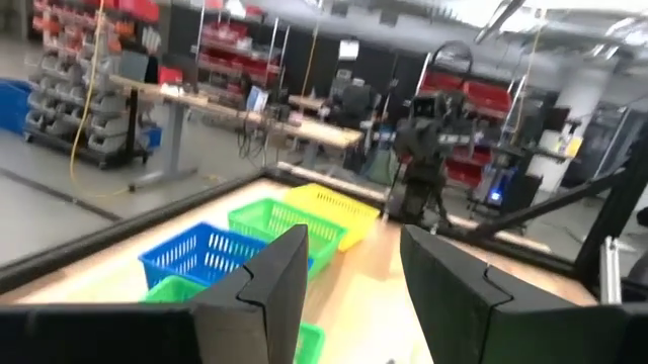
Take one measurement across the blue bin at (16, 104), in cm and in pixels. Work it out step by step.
True size: about 45.4 cm
Opposite edges: (15, 80), (15, 132)
Apparent size = 132 - 80 = 52 px
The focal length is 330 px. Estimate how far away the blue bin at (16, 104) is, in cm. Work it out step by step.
Depth = focal length * true size / apparent size = 330 * 45.4 / 52 = 288.1 cm
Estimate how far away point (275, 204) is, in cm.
53.6
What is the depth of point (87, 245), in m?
0.377
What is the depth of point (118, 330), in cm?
3.5
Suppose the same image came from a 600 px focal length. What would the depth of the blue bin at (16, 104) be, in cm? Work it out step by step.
Depth = focal length * true size / apparent size = 600 * 45.4 / 52 = 523.8 cm
